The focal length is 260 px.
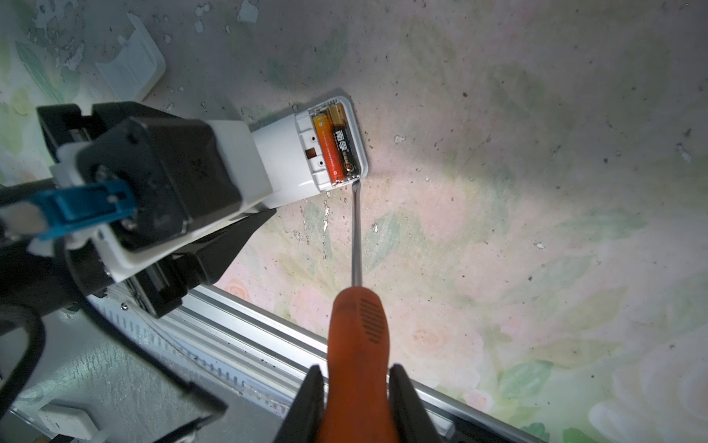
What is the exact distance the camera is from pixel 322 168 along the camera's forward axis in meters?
0.187

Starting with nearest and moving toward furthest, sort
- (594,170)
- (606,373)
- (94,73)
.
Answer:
(594,170), (606,373), (94,73)

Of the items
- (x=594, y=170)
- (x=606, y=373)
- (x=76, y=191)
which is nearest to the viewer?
(x=76, y=191)

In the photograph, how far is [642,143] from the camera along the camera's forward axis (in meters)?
0.146

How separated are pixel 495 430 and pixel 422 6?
31.1 centimetres

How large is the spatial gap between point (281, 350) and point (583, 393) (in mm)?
263

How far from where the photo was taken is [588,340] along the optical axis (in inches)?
7.32

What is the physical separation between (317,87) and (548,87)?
0.138 m

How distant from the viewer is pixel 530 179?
0.542 feet

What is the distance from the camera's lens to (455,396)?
233 mm

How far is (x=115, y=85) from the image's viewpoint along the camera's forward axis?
222 millimetres

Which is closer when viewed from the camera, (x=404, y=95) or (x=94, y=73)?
(x=404, y=95)

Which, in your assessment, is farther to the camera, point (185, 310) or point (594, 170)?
point (185, 310)

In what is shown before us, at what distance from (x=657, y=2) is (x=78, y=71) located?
0.401 m

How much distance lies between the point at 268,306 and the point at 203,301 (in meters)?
0.083

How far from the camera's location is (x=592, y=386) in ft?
0.642

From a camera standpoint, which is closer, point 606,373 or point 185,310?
point 606,373

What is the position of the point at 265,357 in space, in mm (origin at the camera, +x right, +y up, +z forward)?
(-96, -140, 286)

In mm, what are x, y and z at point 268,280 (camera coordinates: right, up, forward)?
(-81, -53, 250)

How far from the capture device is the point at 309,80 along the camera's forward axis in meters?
0.183

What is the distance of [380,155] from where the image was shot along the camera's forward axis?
0.610 ft

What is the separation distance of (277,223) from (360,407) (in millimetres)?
178

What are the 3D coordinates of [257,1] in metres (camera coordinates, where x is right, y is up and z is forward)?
(-0.064, 0.135, 0.177)
